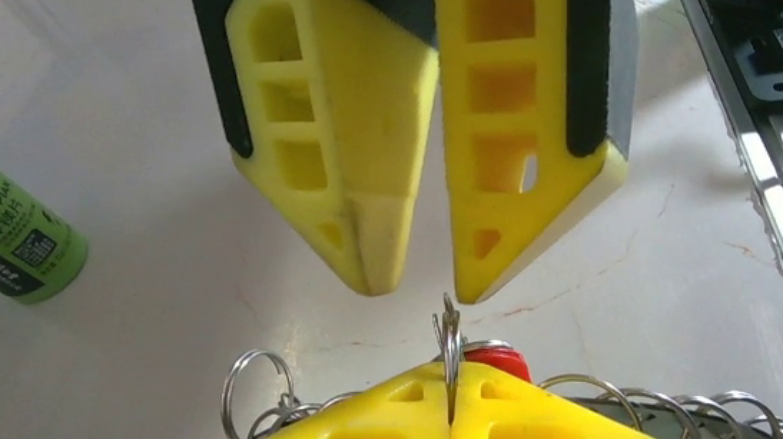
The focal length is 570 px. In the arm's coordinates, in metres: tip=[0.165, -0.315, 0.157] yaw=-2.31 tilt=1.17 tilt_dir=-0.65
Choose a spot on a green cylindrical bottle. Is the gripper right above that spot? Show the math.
Green cylindrical bottle: at (35, 252)
Going straight down, the gripper lands: below the picture
Gap right in the picture ≈ -0.257 m
Gap up in the picture ≈ 0.138 m
Picture right, in the arm's axes = (cos(yaw), sin(yaw)) = (cos(-2.31), sin(-2.31)) = (-0.674, -0.739)
Picture up, in the arm's axes = (-sin(yaw), cos(yaw)) = (0.739, -0.674)
Move = gap right × picture right + gap up × picture up = -0.257 × (-0.674, -0.739) + 0.138 × (0.739, -0.674) = (0.275, 0.097) m
Target = tip + move = (0.165, -0.315) + (0.275, 0.097) = (0.440, -0.218) m
Length of the move = √(0.275² + 0.097²) = 0.292 m
Lined up (within 0.02 m)? 0.292 ≥ 0.02, so no
